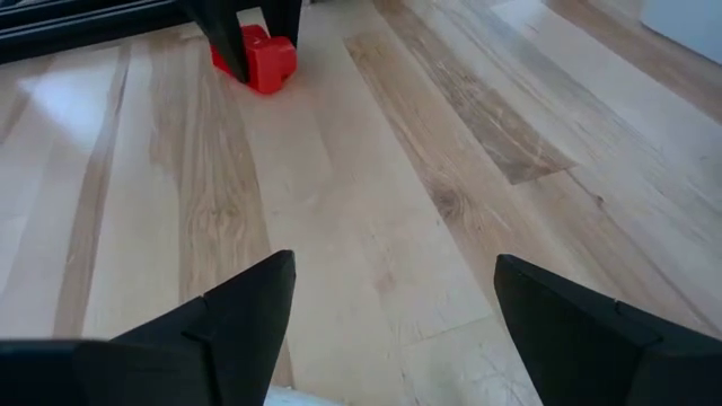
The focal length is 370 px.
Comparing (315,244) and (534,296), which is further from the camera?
(315,244)

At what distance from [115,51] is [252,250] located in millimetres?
268

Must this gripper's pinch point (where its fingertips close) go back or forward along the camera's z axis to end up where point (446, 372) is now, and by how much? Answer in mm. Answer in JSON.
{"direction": "forward", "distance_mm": 34}

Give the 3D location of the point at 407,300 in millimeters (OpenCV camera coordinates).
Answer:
(20, 42, 163)

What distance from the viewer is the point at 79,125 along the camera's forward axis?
0.262 metres

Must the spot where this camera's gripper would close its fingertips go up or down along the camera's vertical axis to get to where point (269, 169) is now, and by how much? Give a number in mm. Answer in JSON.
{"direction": "up", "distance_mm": 39}

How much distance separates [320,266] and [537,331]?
109 mm

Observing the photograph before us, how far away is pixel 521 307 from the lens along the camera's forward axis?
0.092m

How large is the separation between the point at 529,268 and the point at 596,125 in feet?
0.560

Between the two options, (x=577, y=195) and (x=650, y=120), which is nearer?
(x=577, y=195)

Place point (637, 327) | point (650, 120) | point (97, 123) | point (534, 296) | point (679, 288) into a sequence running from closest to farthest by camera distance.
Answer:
point (637, 327), point (534, 296), point (679, 288), point (650, 120), point (97, 123)

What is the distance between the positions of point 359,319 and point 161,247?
0.111 m

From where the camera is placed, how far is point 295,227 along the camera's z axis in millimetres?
192

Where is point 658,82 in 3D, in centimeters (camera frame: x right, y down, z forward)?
(19.3, -7.9, 23.8)

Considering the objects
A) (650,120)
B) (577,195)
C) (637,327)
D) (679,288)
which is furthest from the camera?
(650,120)

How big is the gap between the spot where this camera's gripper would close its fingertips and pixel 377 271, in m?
0.065

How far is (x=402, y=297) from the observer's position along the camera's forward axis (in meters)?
0.164

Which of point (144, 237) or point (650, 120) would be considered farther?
point (650, 120)

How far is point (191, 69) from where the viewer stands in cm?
29.5

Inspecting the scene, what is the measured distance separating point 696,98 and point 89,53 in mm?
466

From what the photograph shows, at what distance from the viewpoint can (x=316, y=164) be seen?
0.716 feet

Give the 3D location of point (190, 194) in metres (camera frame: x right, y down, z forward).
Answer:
(-0.099, -0.006, 0.212)

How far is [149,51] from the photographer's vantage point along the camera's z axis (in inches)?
12.58

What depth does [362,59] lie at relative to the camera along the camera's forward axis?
28.4 cm

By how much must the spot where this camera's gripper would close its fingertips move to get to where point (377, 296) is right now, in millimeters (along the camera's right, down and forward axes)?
(-4, 22, 56)

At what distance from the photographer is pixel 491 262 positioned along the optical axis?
0.171 m
